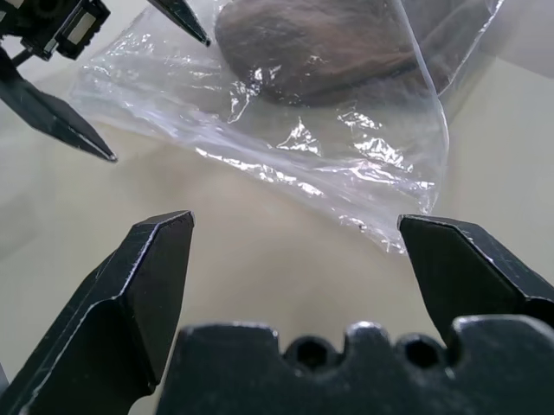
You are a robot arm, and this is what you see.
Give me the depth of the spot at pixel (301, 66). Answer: The spot at pixel (301, 66) sits about 0.229 metres away.
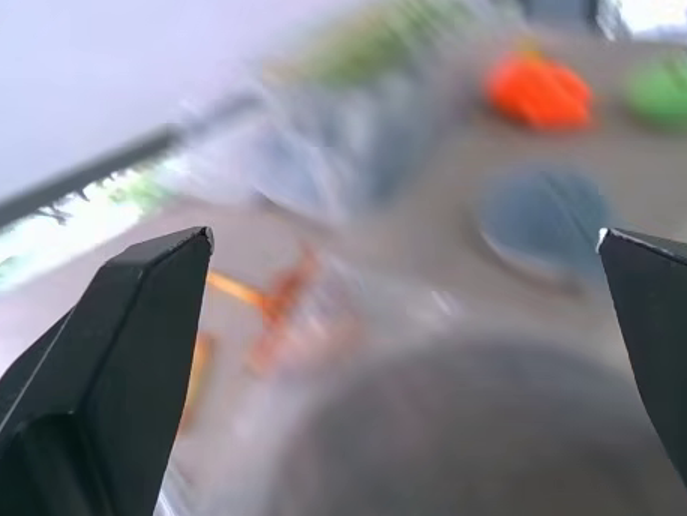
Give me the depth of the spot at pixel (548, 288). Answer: The spot at pixel (548, 288) sits about 0.346 metres away.
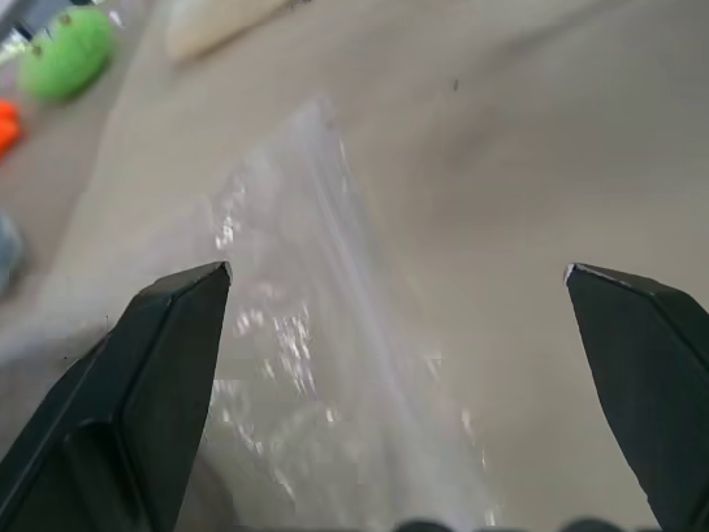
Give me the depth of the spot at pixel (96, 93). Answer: The spot at pixel (96, 93) sits about 0.395 metres away.
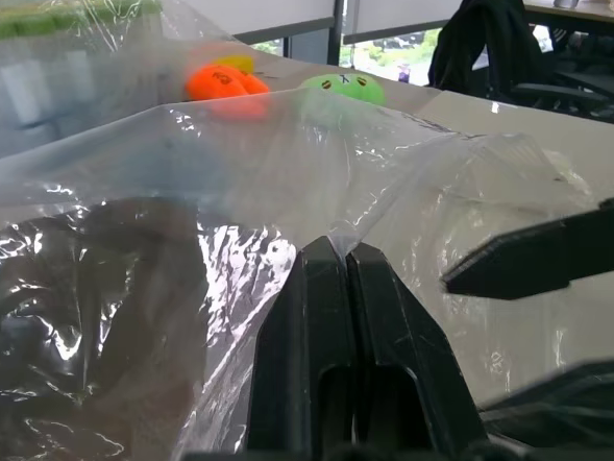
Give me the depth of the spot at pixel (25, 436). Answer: The spot at pixel (25, 436) sits about 0.133 metres away.
